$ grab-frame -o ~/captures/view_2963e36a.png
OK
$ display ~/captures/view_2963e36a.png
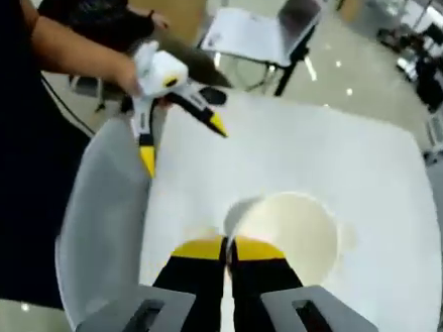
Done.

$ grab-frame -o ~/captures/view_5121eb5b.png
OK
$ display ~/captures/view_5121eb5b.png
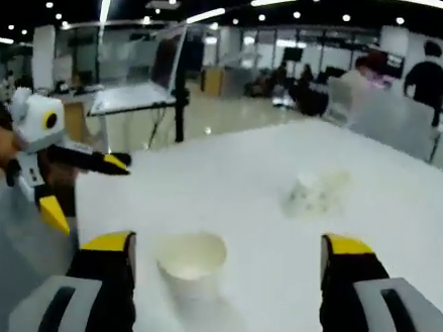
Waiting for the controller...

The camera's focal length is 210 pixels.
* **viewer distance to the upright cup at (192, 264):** 19.5 centimeters
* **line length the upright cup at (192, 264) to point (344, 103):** 246.7 centimeters
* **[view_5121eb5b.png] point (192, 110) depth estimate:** 439.0 centimeters
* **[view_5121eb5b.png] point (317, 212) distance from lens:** 42.1 centimeters
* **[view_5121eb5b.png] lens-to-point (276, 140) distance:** 78.9 centimeters
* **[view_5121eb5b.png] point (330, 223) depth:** 39.0 centimeters
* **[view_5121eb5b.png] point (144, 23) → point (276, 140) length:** 620.2 centimeters
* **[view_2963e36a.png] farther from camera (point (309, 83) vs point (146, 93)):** point (309, 83)
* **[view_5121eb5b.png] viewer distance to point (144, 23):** 489.1 centimeters
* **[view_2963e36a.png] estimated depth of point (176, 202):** 48.6 centimeters
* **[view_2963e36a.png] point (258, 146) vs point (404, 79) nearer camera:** point (258, 146)
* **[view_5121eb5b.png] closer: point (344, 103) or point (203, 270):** point (203, 270)
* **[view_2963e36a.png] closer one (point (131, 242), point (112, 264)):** point (112, 264)
